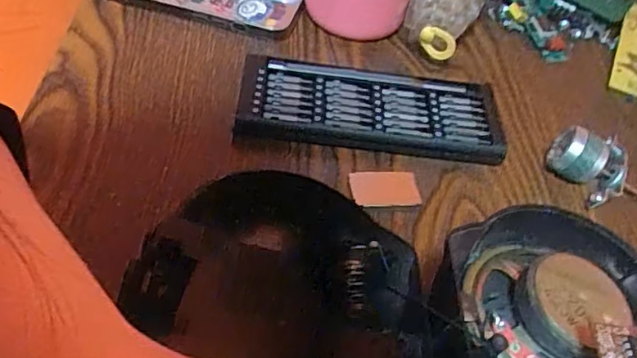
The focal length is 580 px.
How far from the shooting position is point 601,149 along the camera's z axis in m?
0.309

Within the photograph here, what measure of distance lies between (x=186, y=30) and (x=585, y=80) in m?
0.267

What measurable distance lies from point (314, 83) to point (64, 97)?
0.145 metres

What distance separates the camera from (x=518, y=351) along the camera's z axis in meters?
0.211

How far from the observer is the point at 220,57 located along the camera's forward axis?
363 mm

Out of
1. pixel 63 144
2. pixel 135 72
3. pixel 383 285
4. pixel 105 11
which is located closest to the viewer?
pixel 383 285

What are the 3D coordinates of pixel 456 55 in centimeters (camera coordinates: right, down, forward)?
(9.1, -8.2, 38.5)

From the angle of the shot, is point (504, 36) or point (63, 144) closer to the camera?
point (63, 144)

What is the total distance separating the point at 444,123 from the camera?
332 mm

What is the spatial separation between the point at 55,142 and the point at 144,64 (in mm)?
73

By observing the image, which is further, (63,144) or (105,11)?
(105,11)

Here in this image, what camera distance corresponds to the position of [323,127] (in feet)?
1.048

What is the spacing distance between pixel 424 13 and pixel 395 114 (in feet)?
0.262

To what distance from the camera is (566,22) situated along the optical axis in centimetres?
42.0

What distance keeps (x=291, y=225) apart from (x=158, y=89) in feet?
0.515

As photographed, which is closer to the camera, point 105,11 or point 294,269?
point 294,269

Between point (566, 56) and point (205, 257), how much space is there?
29.7 centimetres

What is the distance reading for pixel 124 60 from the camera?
363 millimetres

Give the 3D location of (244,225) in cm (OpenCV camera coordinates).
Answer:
(-3.1, 2.0, 24.2)

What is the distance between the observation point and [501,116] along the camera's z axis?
0.337 m

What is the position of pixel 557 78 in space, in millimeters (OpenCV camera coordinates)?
(159, -67, 387)

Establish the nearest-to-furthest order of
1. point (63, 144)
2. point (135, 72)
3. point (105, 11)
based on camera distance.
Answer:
1. point (63, 144)
2. point (135, 72)
3. point (105, 11)

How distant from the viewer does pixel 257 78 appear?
1.129 feet
